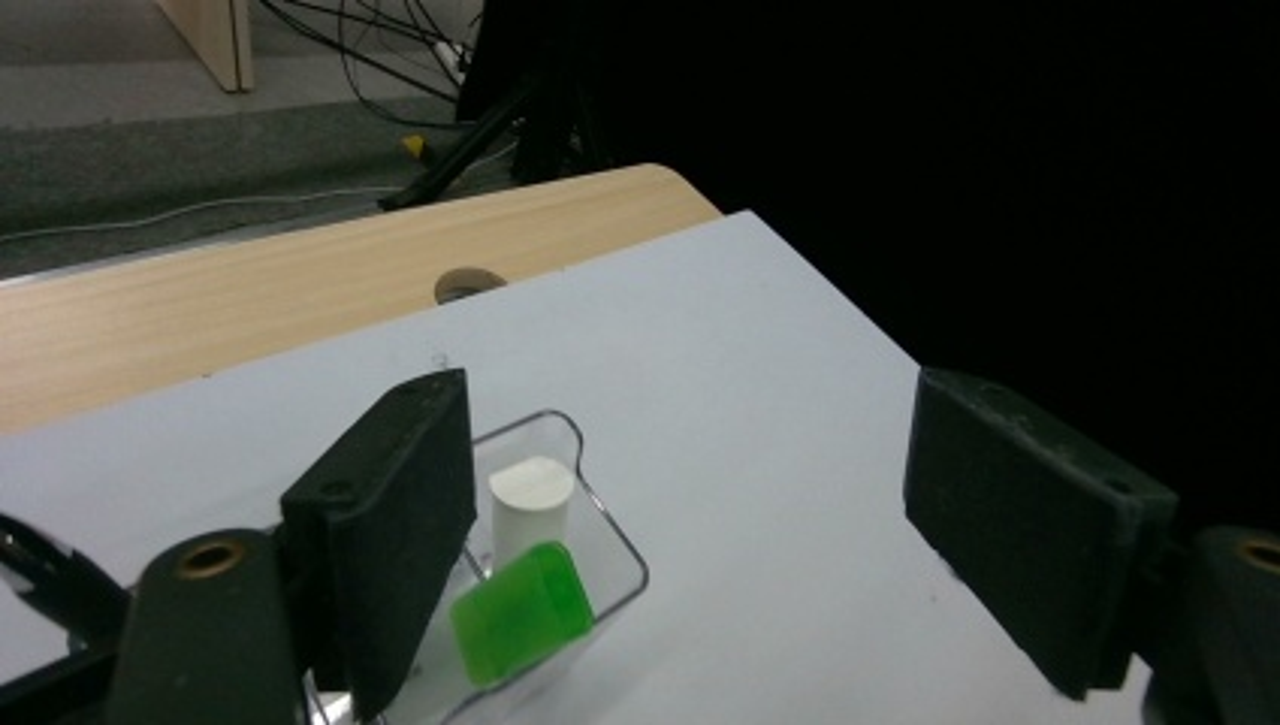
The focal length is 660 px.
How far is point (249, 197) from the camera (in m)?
1.298
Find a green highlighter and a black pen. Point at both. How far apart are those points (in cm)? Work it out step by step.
Green highlighter: pixel (520, 614), depth ≈ 15.6 cm
Black pen: pixel (49, 575), depth ≈ 11.9 cm
Offset in the image plane ≈ 8.2 cm
Depth offset = 15.6 - 11.9 = 3.7 cm
Total distance = √(offset in the image plane² + depth offset²) = √(8.2² + 3.7²) = 9.0 cm
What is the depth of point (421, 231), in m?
0.420
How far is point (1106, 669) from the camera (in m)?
0.070
